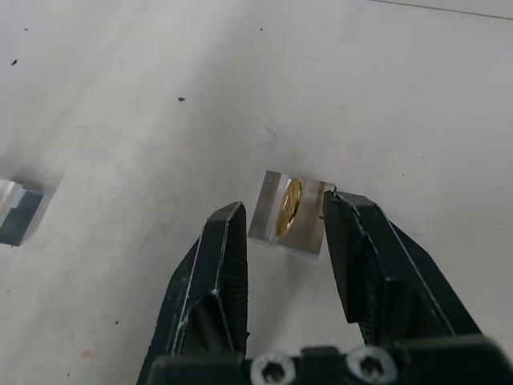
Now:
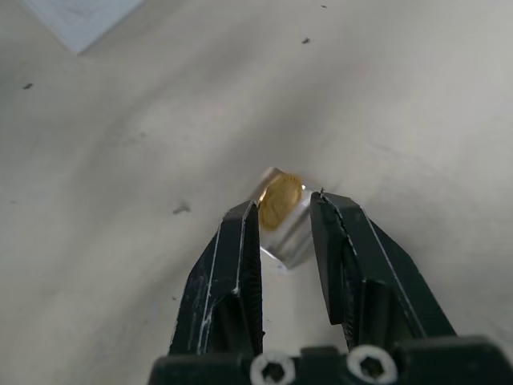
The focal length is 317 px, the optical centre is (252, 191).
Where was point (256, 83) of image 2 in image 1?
out of view
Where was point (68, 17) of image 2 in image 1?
out of view
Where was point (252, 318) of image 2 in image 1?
on the gripper
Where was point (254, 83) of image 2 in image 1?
out of view
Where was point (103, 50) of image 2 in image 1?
out of view
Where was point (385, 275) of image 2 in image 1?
on the gripper
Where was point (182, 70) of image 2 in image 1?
out of view
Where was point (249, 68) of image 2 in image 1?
out of view
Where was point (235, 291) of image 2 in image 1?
on the gripper
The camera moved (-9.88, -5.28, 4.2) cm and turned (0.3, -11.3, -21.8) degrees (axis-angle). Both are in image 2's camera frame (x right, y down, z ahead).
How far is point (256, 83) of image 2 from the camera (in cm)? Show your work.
Same point in image 1: out of view, so can't triangulate
Depth by eye ≈ 18.1 cm
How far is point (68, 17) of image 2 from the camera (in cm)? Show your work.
Same point in image 1: out of view, so can't triangulate
Depth by eye ≈ 18.6 cm
